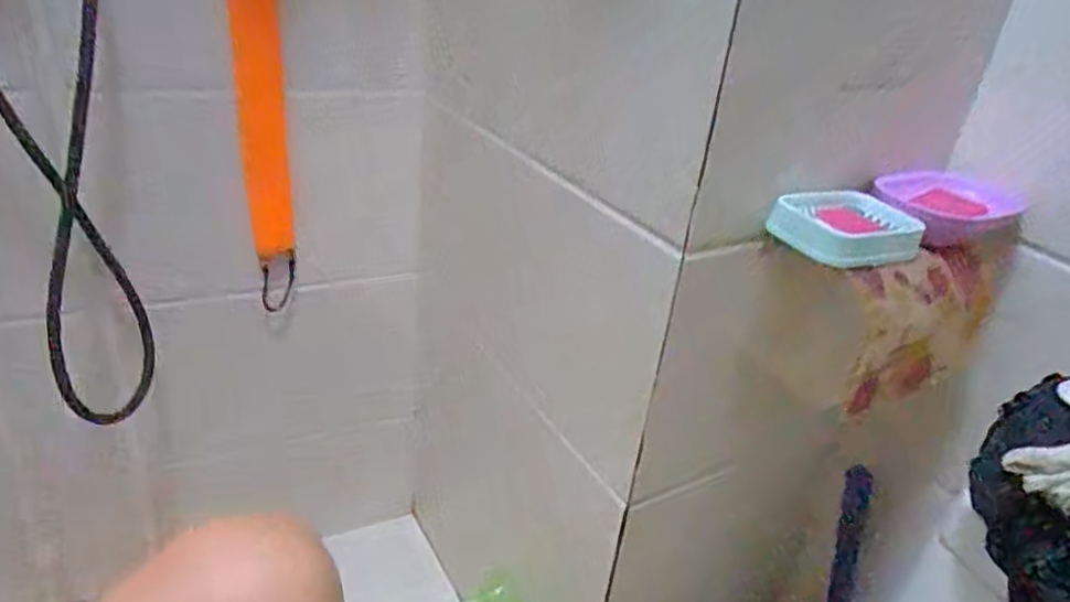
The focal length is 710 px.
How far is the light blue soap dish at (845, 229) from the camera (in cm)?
63.3
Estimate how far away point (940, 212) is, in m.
0.683
